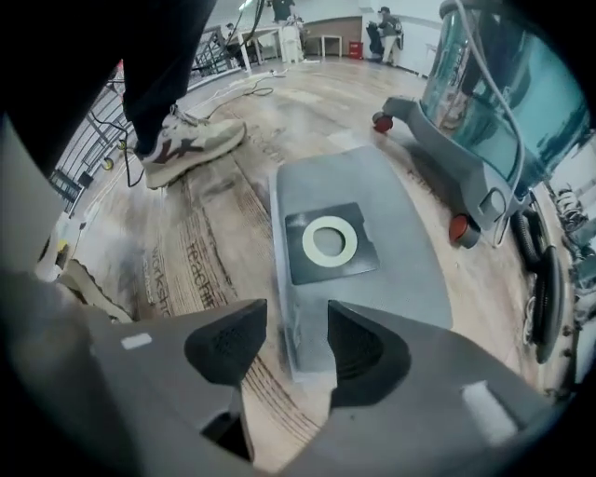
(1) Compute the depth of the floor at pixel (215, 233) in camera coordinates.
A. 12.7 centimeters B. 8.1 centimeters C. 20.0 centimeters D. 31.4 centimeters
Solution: C.
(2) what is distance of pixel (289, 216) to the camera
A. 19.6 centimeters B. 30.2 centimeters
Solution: A.
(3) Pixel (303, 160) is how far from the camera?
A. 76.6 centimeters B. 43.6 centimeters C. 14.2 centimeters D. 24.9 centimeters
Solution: D.
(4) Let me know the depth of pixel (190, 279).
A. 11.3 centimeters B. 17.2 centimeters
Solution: B.
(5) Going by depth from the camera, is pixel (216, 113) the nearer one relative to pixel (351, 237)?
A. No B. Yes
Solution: A.
